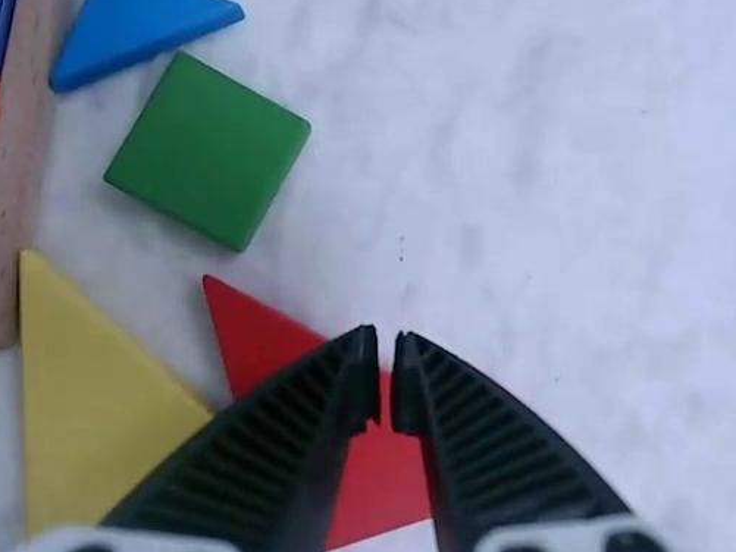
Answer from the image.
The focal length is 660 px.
Operator: Kindly provide the distance between the red triangle near (250, 335) and the table near (630, 118).
A. 11.2 cm B. 5.5 cm
Robot: A.
Operator: Point (246, 8) to point (37, 281), how far?
A. 3.8 cm B. 8.3 cm C. 1.7 cm D. 0.8 cm
Robot: B.
Operator: I'd like the distance from the camera to the red triangle near (250, 335).
A. 10.4 cm B. 24.2 cm C. 15.9 cm
Robot: C.
